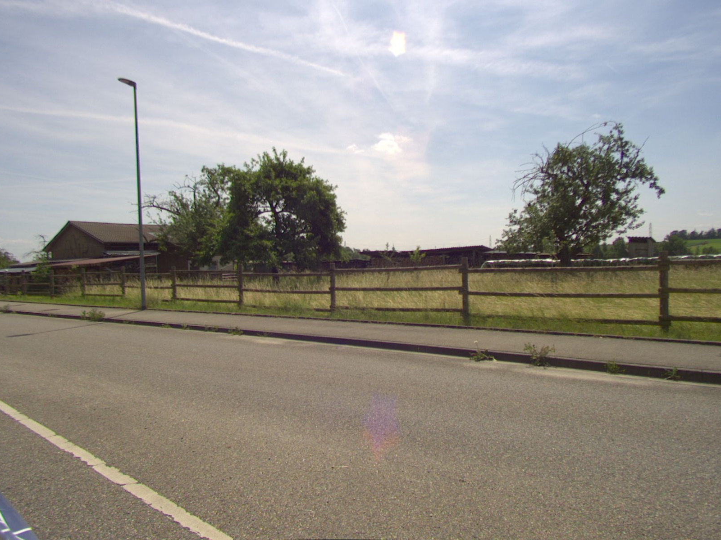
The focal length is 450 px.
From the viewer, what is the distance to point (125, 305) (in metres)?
17.1

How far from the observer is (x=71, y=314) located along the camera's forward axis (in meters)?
16.0

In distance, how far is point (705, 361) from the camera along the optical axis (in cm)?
642

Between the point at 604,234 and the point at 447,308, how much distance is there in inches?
722

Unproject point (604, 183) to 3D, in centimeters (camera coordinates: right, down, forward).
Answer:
(1172, -405, 2210)

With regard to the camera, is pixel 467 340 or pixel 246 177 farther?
pixel 246 177

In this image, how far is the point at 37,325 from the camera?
13952 millimetres

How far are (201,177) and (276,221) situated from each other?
1096cm

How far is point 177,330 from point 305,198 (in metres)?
13.6

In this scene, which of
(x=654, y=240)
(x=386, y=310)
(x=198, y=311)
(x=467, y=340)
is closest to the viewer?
(x=467, y=340)

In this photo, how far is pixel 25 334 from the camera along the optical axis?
11.6m

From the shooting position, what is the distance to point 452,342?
8428mm

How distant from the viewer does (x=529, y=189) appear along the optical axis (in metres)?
24.5

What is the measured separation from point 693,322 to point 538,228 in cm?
1587

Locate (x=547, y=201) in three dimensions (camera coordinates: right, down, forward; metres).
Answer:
(9.14, -3.26, 22.47)

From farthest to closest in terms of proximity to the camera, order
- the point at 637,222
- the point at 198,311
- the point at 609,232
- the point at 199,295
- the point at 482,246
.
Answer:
the point at 482,246
the point at 609,232
the point at 637,222
the point at 199,295
the point at 198,311

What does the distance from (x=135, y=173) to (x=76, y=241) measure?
114ft

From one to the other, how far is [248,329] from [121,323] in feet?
18.7

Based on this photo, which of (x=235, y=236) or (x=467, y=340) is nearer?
(x=467, y=340)

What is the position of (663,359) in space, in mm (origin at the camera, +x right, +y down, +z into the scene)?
(4269, 1235, 6551)

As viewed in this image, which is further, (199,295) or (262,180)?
(262,180)

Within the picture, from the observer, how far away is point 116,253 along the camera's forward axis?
129ft

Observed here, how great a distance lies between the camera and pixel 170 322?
41.9 feet
